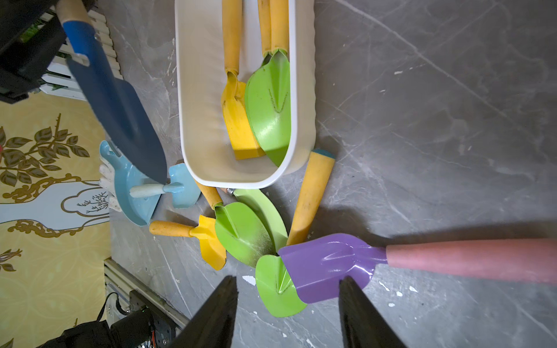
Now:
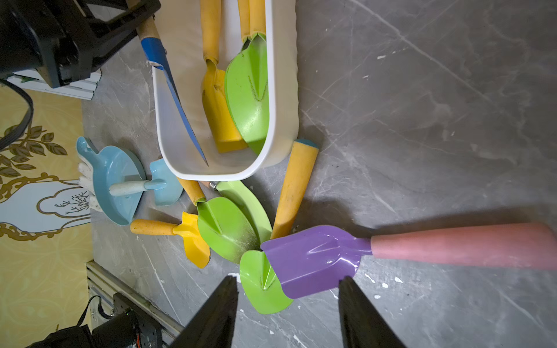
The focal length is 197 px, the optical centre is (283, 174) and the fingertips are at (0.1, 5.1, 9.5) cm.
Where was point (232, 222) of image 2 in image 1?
[249, 227]
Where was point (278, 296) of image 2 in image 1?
[293, 300]
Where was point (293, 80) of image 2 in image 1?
[311, 92]
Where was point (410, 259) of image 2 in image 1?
[425, 270]
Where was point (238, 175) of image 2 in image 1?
[258, 184]
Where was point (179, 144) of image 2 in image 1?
[199, 150]
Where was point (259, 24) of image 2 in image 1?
[281, 41]
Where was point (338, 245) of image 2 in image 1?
[353, 253]
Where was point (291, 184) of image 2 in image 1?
[308, 192]
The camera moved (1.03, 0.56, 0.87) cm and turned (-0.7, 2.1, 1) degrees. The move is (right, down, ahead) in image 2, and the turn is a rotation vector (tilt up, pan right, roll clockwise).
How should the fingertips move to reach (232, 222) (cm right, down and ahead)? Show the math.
Match in image 1: (249, 227)
Lens distortion: small, but non-square pixels can throw off triangulation
Depth by eye ≈ 24.4 cm
Right of the camera ≈ -6.4 cm
Down from the camera ≈ 5.6 cm
Offset = (right, down, depth) - fingertips = (-6.4, 5.6, 24.4) - (0.1, 5.1, 9.5) = (-6.5, 0.5, 14.9) cm
Between the fingers? no
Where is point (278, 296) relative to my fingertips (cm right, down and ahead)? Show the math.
Match in image 1: (293, 300)
Lens distortion: small, but non-square pixels can throw off triangulation
Depth by eye ≈ 22.2 cm
Right of the camera ≈ -0.6 cm
Down from the camera ≈ 12.9 cm
Offset = (right, down, depth) - fingertips = (-0.6, 12.9, 22.2) - (0.1, 5.1, 9.5) = (-0.7, 7.8, 12.7) cm
Between the fingers? no
